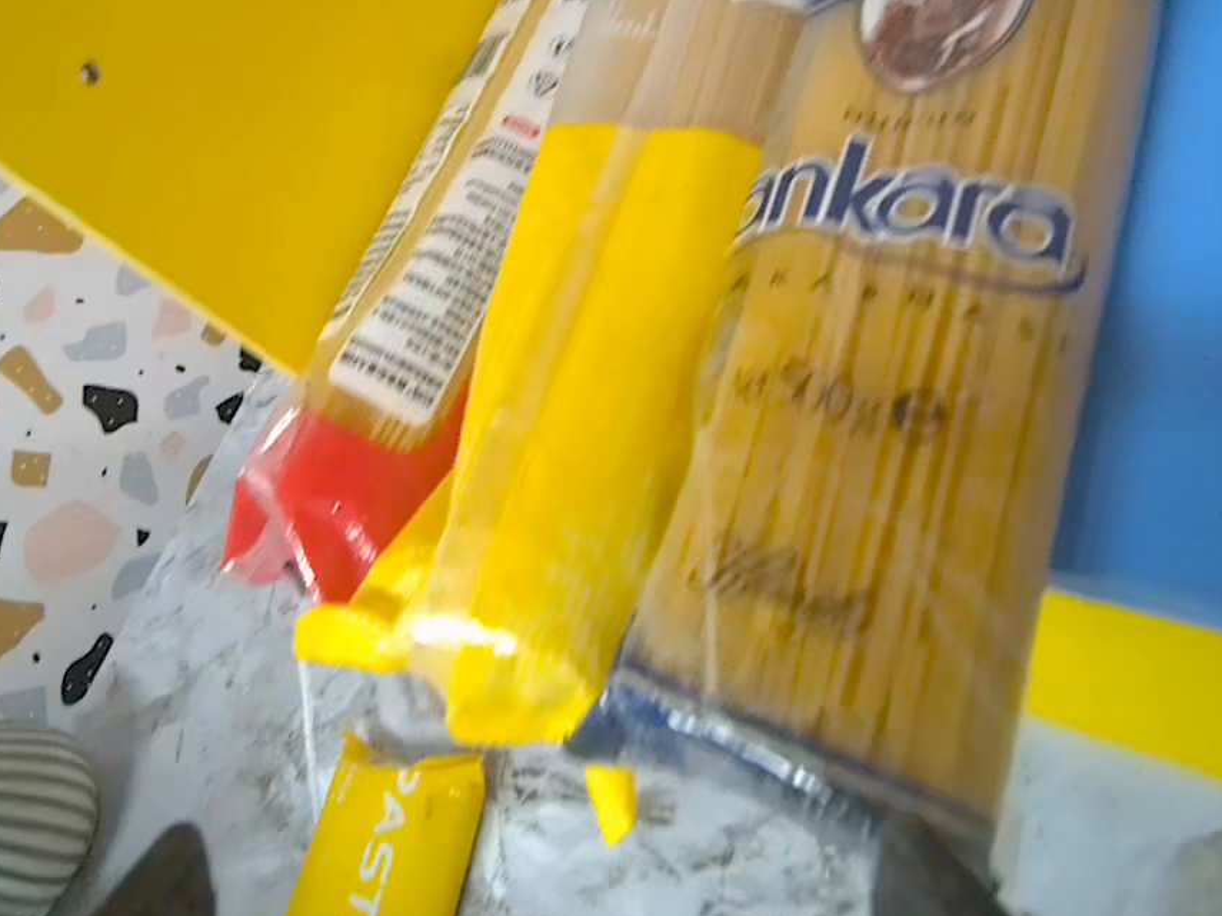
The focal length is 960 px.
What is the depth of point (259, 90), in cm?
32.0
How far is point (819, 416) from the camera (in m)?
0.18
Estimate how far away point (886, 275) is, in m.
0.19
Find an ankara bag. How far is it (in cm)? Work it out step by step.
Position in the image: (931, 303)
Edge pixels: (750, 184), (1107, 284)
Size in the image = sqrt((1107 - 750)^2 + (284 - 184)^2) = 371 px
Real size ≈ 7.4 cm
Depth = focal length * real size / size in the image = 960 * 7.4 / 371 = 19.1 cm
